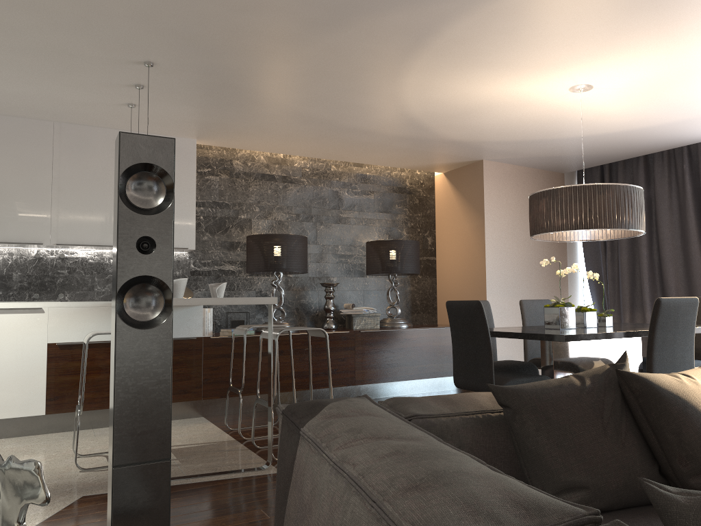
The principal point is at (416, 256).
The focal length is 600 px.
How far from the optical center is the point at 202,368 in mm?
5155

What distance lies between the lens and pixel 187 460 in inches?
147

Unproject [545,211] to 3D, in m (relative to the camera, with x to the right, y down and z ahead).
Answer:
(0.88, -0.31, 4.13)

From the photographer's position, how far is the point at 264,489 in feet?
10.3

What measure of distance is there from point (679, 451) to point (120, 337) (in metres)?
1.36

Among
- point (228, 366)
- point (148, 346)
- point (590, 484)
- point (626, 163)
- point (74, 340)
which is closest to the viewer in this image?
point (148, 346)

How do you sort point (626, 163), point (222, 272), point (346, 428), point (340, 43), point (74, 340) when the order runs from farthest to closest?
1. point (626, 163)
2. point (222, 272)
3. point (74, 340)
4. point (340, 43)
5. point (346, 428)

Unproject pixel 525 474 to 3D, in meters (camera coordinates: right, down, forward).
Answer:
(0.28, 0.56, 1.56)

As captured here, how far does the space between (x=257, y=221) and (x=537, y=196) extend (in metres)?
3.19

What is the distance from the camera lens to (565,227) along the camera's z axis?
4011 mm

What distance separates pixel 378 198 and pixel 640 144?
2.88 meters

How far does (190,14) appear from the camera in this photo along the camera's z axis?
3.19 metres

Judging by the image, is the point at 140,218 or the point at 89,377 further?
the point at 89,377

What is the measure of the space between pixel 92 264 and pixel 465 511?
5.47m

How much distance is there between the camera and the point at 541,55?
12.5ft

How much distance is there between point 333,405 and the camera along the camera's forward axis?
152 cm

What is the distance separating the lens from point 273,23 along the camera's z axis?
3319mm

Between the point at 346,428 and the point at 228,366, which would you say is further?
the point at 228,366

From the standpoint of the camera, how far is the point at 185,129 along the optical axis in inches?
209

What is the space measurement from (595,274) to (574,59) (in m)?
1.54

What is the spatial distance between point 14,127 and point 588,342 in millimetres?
4782

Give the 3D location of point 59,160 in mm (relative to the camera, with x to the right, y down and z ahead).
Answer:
(-2974, -803, 5021)

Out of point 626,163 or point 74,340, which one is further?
point 626,163
